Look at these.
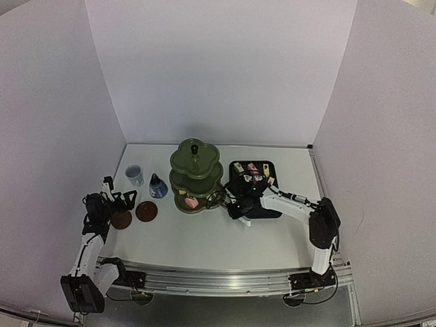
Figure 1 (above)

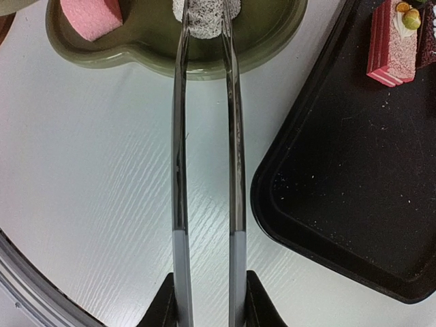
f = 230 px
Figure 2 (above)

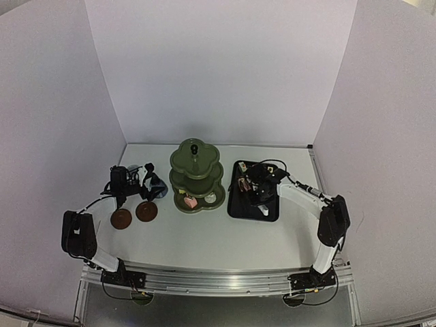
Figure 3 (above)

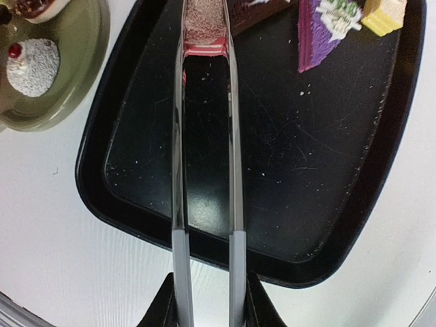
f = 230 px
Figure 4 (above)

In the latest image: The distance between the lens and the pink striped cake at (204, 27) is 4.1 inches.
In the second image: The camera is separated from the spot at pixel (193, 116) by 6.9 inches.
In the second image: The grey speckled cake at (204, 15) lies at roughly 5.2 inches from the camera.
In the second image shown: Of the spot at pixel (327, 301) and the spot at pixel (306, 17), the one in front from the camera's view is the spot at pixel (306, 17).
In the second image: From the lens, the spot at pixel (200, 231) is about 7.4 inches away.
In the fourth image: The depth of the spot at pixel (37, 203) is 7.8 inches.
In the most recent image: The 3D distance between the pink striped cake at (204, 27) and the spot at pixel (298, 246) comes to 7.5 inches.
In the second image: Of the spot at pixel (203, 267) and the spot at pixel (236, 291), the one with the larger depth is the spot at pixel (203, 267).
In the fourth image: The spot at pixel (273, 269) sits 7.4 inches from the camera.
